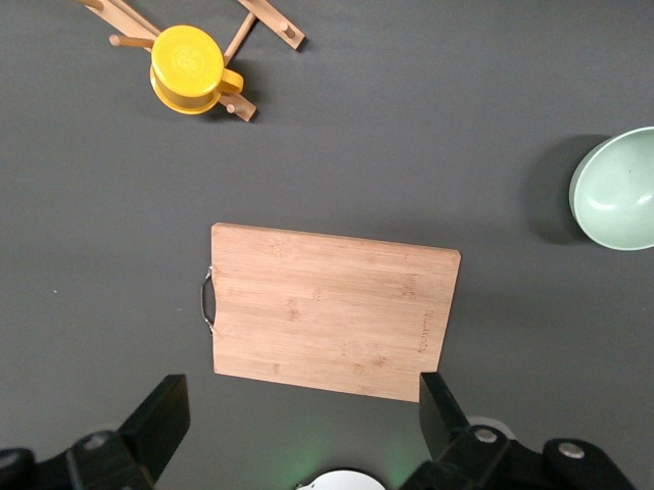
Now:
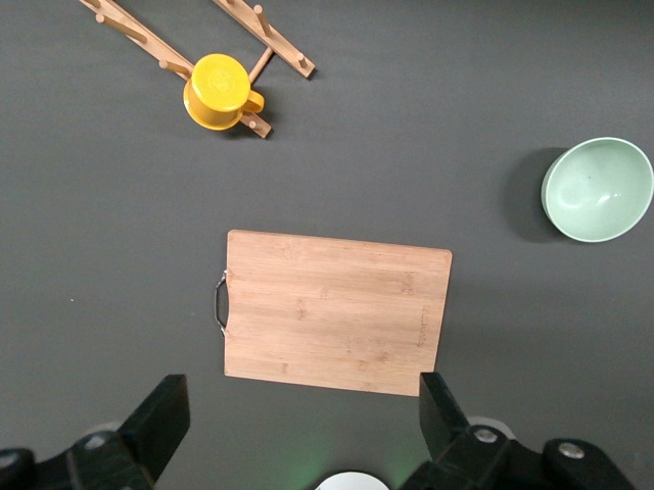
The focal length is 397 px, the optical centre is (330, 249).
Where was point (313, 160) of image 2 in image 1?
[304, 147]
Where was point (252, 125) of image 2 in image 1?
[230, 108]
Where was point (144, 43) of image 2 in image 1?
[100, 10]
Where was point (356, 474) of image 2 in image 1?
[350, 472]
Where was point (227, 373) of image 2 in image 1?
[217, 370]
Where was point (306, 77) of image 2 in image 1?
[294, 48]
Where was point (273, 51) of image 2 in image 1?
[256, 17]
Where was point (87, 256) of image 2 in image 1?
[66, 248]
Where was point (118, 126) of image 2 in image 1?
[86, 106]
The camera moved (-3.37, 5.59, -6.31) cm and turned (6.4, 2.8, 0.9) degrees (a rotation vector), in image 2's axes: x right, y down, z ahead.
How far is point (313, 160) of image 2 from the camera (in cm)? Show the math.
Same point in image 1: (304, 147)
Lens distortion: small
Corrected for the turn = (304, 147) rotated by (-6.4, -2.8, -0.9) degrees = (284, 193)
Disparity in y = 193 − 160 = 33 px
Pixels from centre = 193 − 249 = -56 px
Depth = (focal length × move down − pixels from centre × move ahead) / disparity = (397 × 5.59 − (-56) × (-6.31)) / 33 = (2219.23 − 353.36) / 33 = 1865.87 / 33 = 56.5 cm
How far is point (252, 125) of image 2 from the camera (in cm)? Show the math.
Same point in image 1: (230, 108)
Lens distortion: small
Corrected for the turn = (230, 108) rotated by (-6.4, -2.8, -0.9) degrees = (211, 156)
Disparity in x = 211 − 252 = -41 px
Pixels from centre = 211 − 330 = -119 px
Depth = (focal length × move right − pixels from centre × move ahead) / disparity = (397 × (-3.37) − (-119) × (-6.31)) / (-41) = (-1337.89 − 750.89) / (-41) = -2088.78 / (-41) = 50.9 cm
